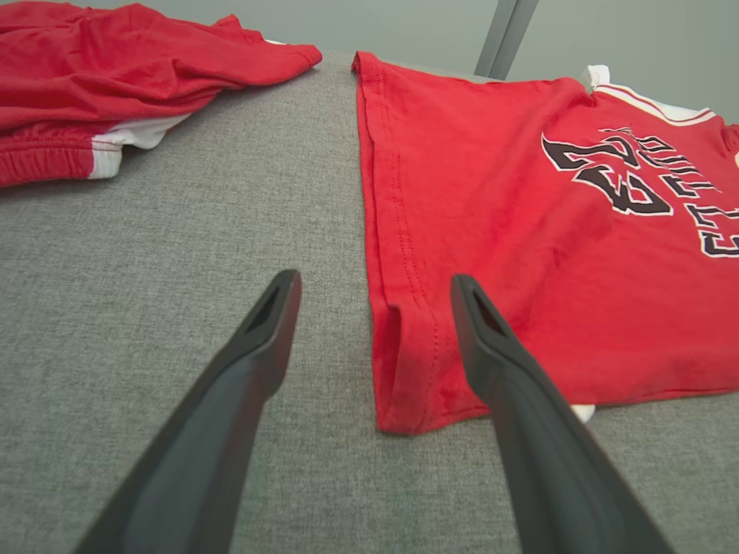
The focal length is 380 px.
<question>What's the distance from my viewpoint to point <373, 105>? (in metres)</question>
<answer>0.26</answer>
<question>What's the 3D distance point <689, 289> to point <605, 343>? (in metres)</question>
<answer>0.07</answer>
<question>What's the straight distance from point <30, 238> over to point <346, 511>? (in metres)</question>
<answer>0.17</answer>
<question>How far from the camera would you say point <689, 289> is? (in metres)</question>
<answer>0.20</answer>
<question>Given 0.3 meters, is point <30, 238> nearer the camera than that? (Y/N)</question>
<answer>Y</answer>
